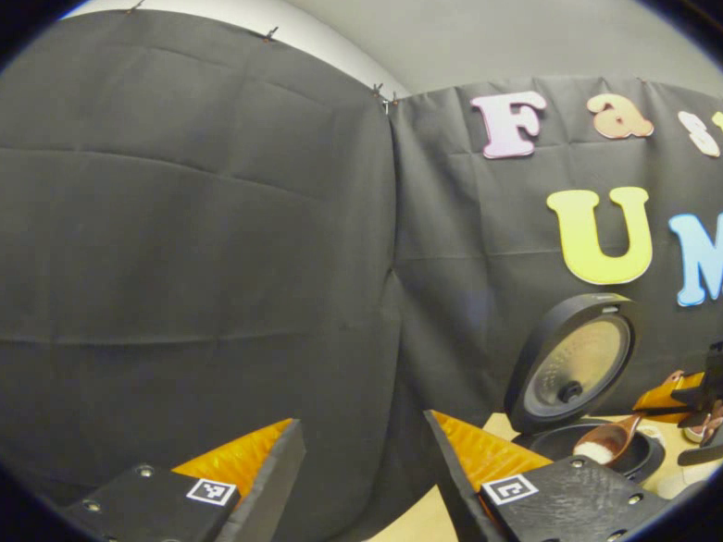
Say the depth of the point at (205,368).
Answer: 20.7 inches
Between the point at (191,191) and the point at (333,270), which is further from where the shot was taken?
Answer: The point at (333,270)
How much greater is the camera distance to the point at (347,210) than to the point at (200,216)?
Answer: 14.4 inches
Tell me how far into the scene the point at (230,78) sits, measured from the camera.
Answer: 23.8 inches
From where this photo was taken, how far away is the point at (222,105)?
Answer: 23.2 inches
How far from the point at (230,78) is the point at (333,270)?
Answer: 28.4 inches
